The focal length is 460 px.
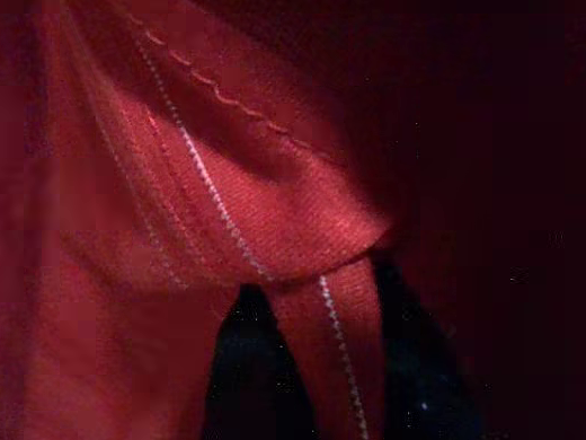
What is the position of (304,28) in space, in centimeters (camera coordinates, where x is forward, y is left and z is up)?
(6.0, -0.2, 2.5)

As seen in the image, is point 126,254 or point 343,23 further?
point 126,254

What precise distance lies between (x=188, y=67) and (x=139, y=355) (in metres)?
0.090

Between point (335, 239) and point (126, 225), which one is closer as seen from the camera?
point (335, 239)

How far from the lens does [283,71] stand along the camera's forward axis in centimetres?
6.1

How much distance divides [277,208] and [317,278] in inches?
0.43

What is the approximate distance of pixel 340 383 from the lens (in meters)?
0.063

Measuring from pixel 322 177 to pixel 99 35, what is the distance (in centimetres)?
4.0

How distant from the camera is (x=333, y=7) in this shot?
0.194ft

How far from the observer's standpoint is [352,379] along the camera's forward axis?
63 mm

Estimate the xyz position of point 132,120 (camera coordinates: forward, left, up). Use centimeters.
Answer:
(6.9, 2.5, 1.5)

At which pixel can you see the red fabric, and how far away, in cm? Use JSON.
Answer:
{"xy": [287, 222], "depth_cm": 6.4}

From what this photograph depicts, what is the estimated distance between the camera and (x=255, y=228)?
6.5 centimetres

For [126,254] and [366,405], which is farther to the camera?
[126,254]

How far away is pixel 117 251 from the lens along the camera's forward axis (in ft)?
0.310

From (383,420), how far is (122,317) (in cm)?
8.1

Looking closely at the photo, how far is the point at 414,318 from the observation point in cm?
6.1

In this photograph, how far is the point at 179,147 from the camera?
0.067 m
